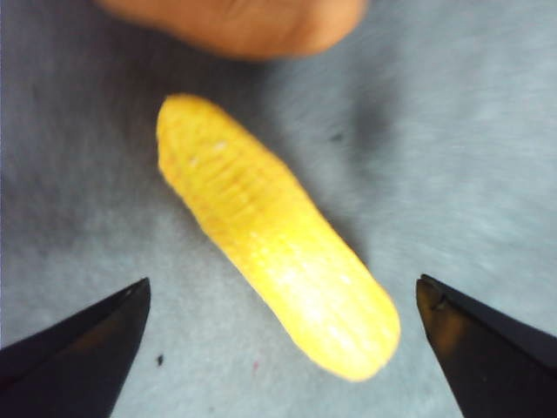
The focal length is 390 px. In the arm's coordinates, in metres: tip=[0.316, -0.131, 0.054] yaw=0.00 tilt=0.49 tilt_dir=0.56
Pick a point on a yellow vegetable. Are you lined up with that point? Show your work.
Yellow vegetable: pixel (242, 193)
Spot straight below the gripper: (273, 281)
Offset right in the picture ~ -0.011 m
Offset up in the picture ~ 0.032 m
Picture right, in the arm's axes = (cos(yaw), sin(yaw)) = (cos(0.00), sin(0.00)) = (1.000, 0.000)
Picture up, in the arm's axes = (-sin(yaw), cos(yaw)) = (0.000, 1.000)
Move = offset right * picture right + offset up * picture up = -0.011 * (1.000, 0.000) + 0.032 * (0.000, 1.000) = (-0.011, 0.032) m
Goal = tip + move = (0.316, -0.131) + (-0.011, 0.032) = (0.305, -0.099) m
Distance to move = sqrt((-0.011)**2 + 0.032**2) = 0.034 m
Lined up (within 0.02 m)? 0.034 >= 0.02, so no
